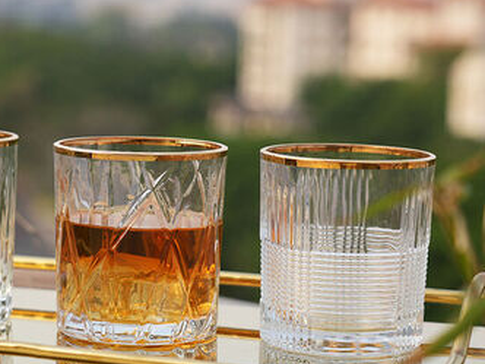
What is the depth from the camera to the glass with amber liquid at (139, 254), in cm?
89.8
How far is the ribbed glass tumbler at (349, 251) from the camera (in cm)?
88.6
